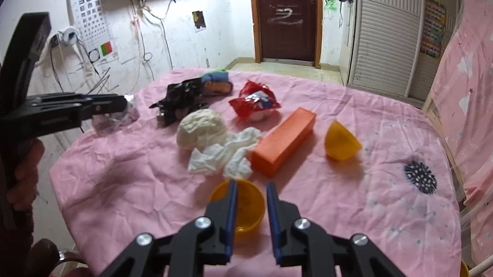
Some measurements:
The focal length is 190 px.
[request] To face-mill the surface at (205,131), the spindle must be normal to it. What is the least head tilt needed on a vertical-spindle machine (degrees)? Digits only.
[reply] 42
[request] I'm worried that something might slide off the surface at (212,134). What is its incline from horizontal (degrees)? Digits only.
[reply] 43
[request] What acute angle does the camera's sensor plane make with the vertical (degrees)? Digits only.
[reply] 41
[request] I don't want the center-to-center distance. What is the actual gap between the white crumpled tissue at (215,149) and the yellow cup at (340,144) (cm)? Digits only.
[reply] 7
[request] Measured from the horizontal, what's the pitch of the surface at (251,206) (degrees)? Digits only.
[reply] 38
